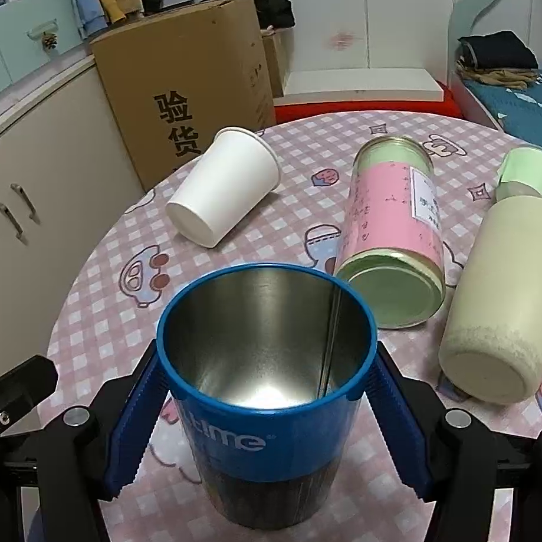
The real width of the white paper cup at (x=239, y=170) is roughly 5.9 centimeters.
The white paper cup at (x=239, y=170) is at a depth of 28.8 centimeters.
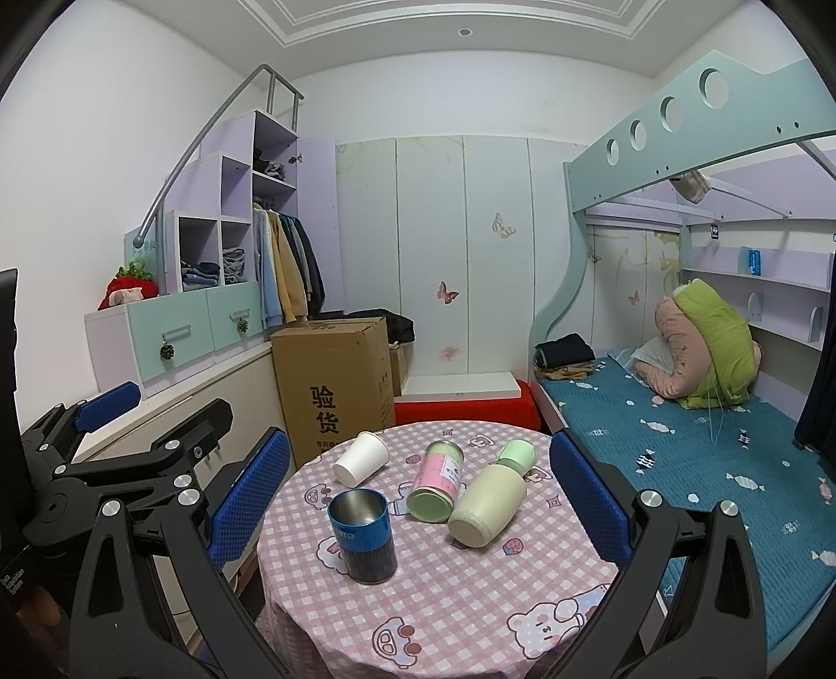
The white paper cup is at a depth of 51.8 centimeters.
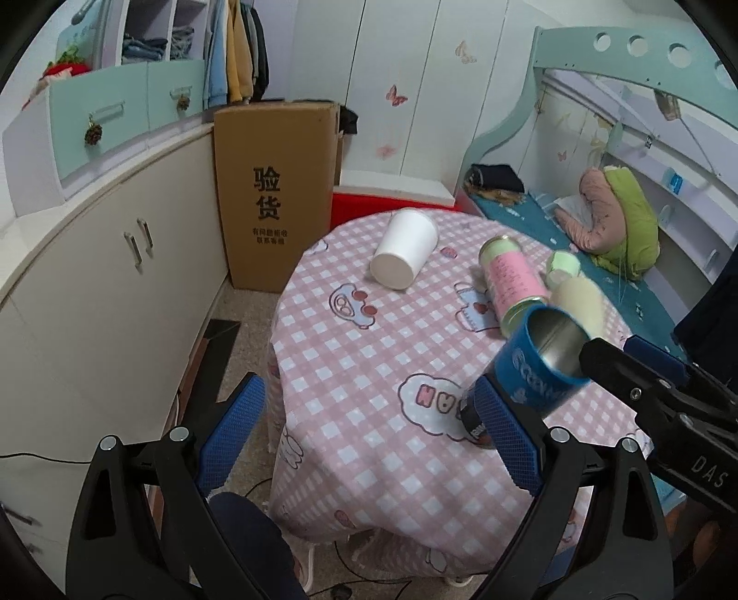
The white paper cup at (x=411, y=236) is at a depth of 32.3 centimeters.
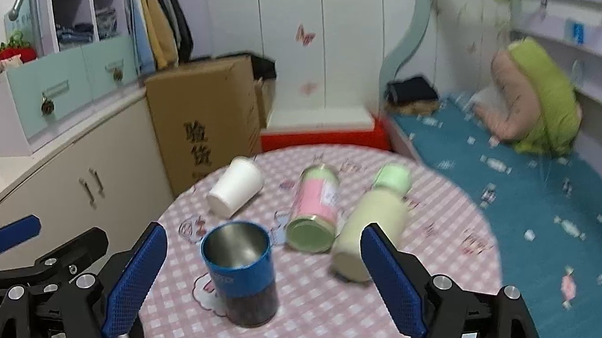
The pink canister is at a depth of 34.3 centimeters.
